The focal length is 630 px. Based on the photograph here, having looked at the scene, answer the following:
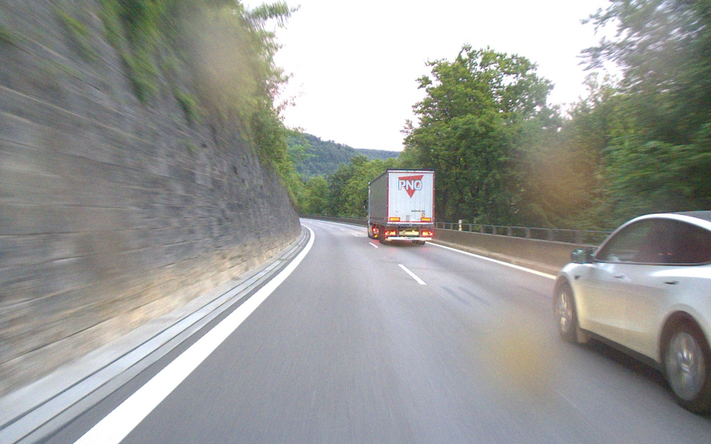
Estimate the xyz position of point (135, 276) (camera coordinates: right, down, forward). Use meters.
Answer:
(-2.95, 0.69, 8.44)

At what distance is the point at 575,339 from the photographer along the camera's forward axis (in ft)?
26.1

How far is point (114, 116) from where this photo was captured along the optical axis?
29.8 feet

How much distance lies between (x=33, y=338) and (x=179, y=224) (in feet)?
18.5

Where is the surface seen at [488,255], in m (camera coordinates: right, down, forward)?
(5.43, 1.31, 25.77)

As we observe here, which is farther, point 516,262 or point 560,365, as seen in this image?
point 516,262

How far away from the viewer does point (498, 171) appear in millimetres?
47263

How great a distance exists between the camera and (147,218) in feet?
31.3

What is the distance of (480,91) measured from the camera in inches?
2431

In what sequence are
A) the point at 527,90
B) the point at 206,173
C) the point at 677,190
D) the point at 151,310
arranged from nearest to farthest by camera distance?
the point at 151,310, the point at 206,173, the point at 677,190, the point at 527,90

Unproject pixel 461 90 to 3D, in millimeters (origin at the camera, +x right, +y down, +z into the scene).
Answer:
(9597, -11391, 56917)

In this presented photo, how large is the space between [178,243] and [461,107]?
50586 millimetres

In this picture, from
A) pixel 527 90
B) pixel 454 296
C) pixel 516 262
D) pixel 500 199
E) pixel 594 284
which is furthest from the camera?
pixel 527 90

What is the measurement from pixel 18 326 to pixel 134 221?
11.6ft

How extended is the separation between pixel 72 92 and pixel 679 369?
726 centimetres

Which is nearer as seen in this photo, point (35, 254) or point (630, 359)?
point (35, 254)

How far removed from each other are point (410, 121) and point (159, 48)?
59.3 metres

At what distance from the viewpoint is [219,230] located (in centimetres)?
1456

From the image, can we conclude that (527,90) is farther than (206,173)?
Yes

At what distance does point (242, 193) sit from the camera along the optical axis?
1937cm

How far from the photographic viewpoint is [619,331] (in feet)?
21.9

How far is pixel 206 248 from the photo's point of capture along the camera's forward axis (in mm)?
12871

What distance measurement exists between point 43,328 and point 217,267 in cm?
768
